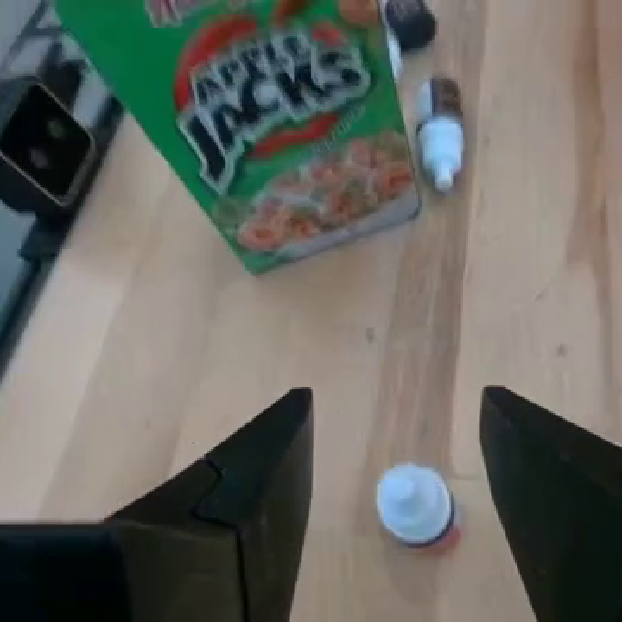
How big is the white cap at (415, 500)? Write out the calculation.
Physical span ≈ 2.0 cm
Opposite edges: (413, 463), (418, 547)
Span in the image = √((418 − 413)² + (547 − 463)²) = 84 px
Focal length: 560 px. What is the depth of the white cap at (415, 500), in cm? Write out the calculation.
Distance from the camera = focal length × physical span ÷ span in the image = 560 × 2.0 ÷ 84 = 13.3 cm
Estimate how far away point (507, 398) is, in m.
0.101
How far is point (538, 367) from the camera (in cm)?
17.7
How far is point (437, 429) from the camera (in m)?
0.176
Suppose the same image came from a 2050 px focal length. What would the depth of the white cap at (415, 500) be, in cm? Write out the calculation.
Distance from the camera = focal length × physical span ÷ span in the image = 2050 × 2.0 ÷ 84 = 48.8 cm
